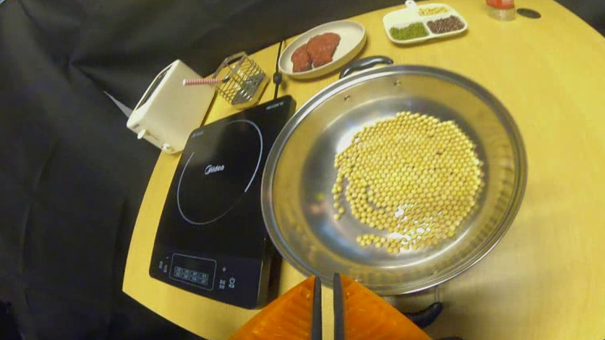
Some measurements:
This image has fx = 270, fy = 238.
Q1. Which one is more distant from the lens: pixel (437,272) or pixel (433,87)?
[a] pixel (437,272) [b] pixel (433,87)
A1. [b]

Q2. Which one is more distant from the lens: pixel (321,3) or pixel (296,203)?
[a] pixel (321,3) [b] pixel (296,203)
A2. [a]

Q3. Which one is more distant from the lens: pixel (436,121) or pixel (486,308)?
[a] pixel (436,121) [b] pixel (486,308)
A3. [a]

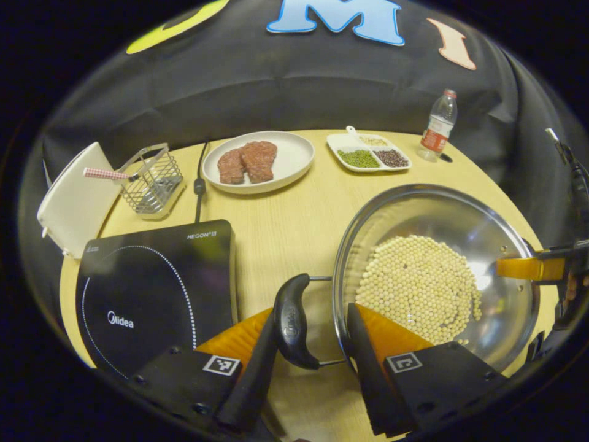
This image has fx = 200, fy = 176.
Q4. Which one is more distant from the lens: pixel (188,309) or pixel (254,113)?
[a] pixel (188,309) [b] pixel (254,113)
A4. [b]

Q5. Which one is more distant from the lens: pixel (242,202) or pixel (194,234)?
[a] pixel (194,234) [b] pixel (242,202)
A5. [b]

Q6. Which one is more distant from the lens: pixel (259,99) or pixel (278,278)?
[a] pixel (259,99) [b] pixel (278,278)
A6. [a]

